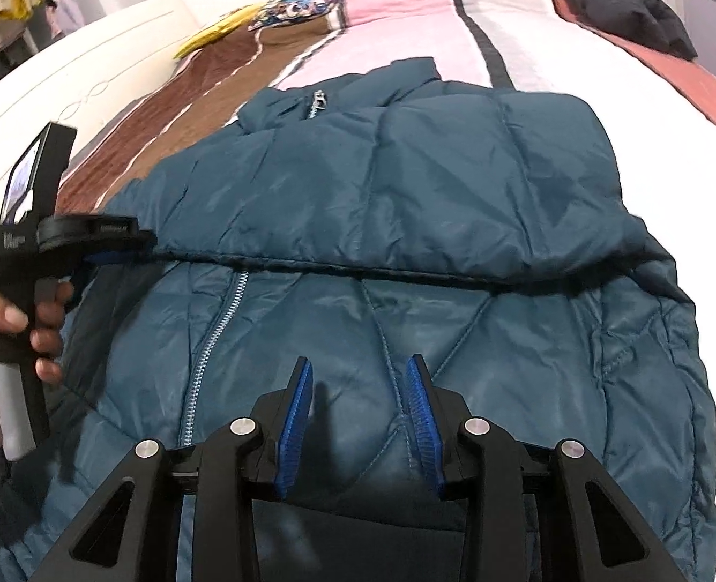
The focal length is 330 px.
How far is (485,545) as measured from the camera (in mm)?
40

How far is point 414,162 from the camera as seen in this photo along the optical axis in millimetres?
182

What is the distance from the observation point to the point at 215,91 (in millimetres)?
671

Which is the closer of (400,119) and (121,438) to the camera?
(121,438)

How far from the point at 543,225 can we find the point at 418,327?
0.261 feet

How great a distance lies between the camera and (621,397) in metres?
0.108

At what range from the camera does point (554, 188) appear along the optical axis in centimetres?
14.6

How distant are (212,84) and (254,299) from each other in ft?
2.994

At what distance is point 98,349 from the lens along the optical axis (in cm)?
20.1

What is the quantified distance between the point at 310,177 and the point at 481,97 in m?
0.153

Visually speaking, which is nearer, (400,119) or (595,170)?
(595,170)

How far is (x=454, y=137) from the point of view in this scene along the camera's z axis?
0.186m

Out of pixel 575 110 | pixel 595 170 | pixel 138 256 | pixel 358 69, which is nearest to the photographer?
pixel 595 170

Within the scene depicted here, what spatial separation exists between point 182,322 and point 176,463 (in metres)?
0.150

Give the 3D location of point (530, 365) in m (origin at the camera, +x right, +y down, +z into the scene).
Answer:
(0.078, 0.034, 0.132)

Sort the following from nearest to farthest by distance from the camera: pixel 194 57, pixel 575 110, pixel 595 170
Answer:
1. pixel 595 170
2. pixel 575 110
3. pixel 194 57

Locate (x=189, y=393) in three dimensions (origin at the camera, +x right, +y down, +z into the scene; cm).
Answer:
(-9.5, 5.8, 16.3)

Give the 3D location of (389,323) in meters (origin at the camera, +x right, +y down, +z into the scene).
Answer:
(0.015, 0.016, 0.159)

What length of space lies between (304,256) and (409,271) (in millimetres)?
60

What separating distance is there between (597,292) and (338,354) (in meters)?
0.140

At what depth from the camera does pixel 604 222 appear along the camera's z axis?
128 millimetres

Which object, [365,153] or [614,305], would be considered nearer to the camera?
[614,305]

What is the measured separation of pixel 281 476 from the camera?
0.063m
